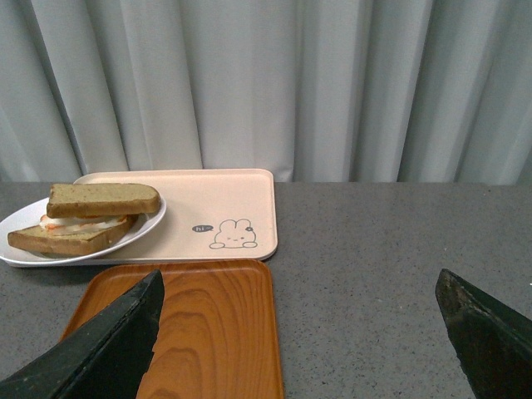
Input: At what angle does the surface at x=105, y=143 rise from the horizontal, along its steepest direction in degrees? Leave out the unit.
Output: 83
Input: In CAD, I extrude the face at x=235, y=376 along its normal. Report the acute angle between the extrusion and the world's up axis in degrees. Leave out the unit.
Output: 1
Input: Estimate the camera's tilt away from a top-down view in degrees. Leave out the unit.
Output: 59
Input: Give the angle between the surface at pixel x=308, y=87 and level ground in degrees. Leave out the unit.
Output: 89
